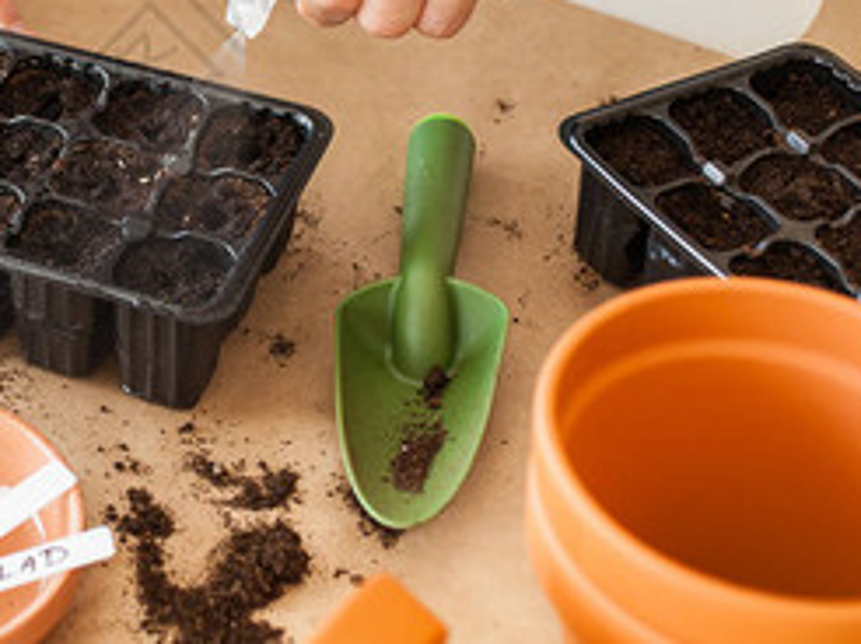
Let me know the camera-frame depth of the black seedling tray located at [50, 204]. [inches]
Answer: approx. 33.5 in
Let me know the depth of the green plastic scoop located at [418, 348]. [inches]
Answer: approx. 32.8 in
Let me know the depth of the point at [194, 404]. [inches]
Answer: approx. 32.9 in
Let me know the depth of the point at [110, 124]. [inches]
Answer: approx. 35.0 in
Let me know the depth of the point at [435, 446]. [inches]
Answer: approx. 31.8 in
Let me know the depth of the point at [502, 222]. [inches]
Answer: approx. 35.6 in
